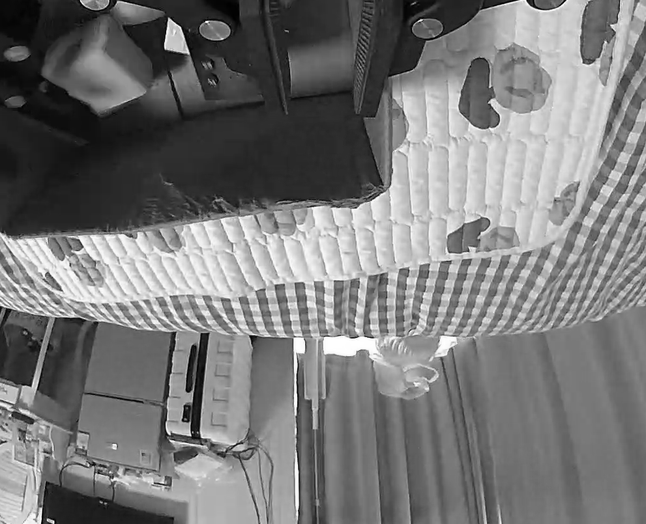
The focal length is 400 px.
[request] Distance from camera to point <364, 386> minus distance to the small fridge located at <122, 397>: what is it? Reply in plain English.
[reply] The distance from the camera to point <364, 386> minus the distance to the small fridge located at <122, 397> comes out to 0.52m.
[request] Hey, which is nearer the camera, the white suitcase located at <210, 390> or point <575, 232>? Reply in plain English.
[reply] Of the white suitcase located at <210, 390> and point <575, 232>, the lower depth value goes to point <575, 232>.
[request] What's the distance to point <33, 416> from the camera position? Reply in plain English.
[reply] From the look of it, point <33, 416> is 1.35m from the camera.
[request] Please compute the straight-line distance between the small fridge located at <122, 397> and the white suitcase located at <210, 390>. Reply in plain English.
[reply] Between the small fridge located at <122, 397> and the white suitcase located at <210, 390>, the distance is 0.41m.
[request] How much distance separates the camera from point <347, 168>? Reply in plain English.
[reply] Point <347, 168> is at a depth of 0.17m.
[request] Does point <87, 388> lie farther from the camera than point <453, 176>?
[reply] Yes
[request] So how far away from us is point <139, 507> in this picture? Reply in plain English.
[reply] Point <139, 507> has a depth from the camera of 1.53m.
